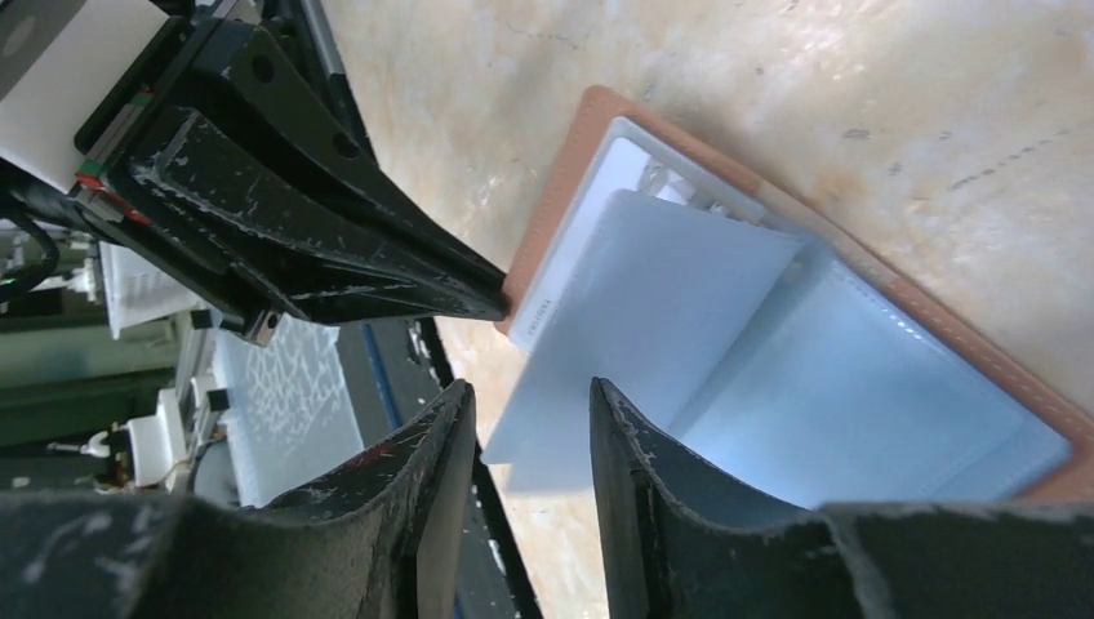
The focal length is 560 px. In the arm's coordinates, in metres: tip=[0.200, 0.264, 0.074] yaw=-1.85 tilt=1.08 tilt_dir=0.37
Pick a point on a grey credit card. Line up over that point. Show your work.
Grey credit card: at (32, 39)
Where the gripper would land: (534, 389)
Error right in the image ≈ -0.073 m
Error up in the image ≈ 0.086 m
Image right, in the arm's axes = (cos(yaw), sin(yaw)) = (cos(-1.85), sin(-1.85)) = (-0.276, -0.961)
Image up, in the arm's axes = (-sin(yaw), cos(yaw)) = (0.961, -0.276)
Move = error right × image right + error up × image up = -0.073 × (-0.276, -0.961) + 0.086 × (0.961, -0.276) = (0.103, 0.046) m
Goal = tip + move = (0.200, 0.264) + (0.103, 0.046) = (0.303, 0.310) m
Distance to move = √(0.103² + 0.046²) = 0.113 m
Lined up before the move (within 0.02 m)? 0.113 ≥ 0.02, so no
